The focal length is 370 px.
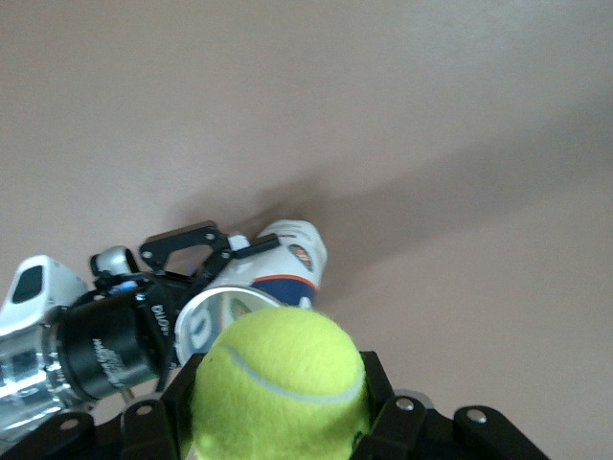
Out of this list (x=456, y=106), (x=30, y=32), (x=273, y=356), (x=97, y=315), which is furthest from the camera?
(x=30, y=32)

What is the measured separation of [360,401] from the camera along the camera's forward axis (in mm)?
125

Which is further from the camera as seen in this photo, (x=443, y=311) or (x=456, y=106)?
(x=443, y=311)

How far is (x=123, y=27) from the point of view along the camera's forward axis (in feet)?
1.216

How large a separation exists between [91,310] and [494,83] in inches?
14.95

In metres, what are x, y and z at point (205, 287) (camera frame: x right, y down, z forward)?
(-0.076, 0.041, 0.273)

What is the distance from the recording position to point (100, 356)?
0.224m

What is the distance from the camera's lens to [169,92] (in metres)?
0.384

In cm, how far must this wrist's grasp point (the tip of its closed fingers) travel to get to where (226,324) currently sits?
9.9

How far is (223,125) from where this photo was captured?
386 mm

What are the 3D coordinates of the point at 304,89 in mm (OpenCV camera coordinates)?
(-5, -141, 367)

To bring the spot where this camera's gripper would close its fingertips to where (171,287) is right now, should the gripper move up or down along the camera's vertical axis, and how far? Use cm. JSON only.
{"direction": "up", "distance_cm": 2.1}

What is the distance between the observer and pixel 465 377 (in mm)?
436

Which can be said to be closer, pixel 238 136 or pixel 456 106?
pixel 456 106

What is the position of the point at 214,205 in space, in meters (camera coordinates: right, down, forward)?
(-0.106, -0.029, 0.414)

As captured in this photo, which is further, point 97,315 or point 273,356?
point 97,315

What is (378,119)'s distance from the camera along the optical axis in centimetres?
36.6

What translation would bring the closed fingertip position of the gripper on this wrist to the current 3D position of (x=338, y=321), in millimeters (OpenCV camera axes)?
(46, 46, 273)

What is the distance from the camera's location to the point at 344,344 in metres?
0.137

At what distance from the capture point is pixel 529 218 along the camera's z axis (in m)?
0.373

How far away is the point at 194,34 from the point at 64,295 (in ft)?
0.882

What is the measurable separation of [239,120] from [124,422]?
0.326 metres

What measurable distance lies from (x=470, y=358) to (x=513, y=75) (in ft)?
1.002

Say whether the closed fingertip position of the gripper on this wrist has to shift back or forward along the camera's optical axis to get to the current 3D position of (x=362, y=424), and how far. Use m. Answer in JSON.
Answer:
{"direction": "back", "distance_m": 0.042}

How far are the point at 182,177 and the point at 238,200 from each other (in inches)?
2.67

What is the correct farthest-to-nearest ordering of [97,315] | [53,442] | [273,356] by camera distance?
[97,315], [273,356], [53,442]

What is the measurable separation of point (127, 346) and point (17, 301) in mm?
87
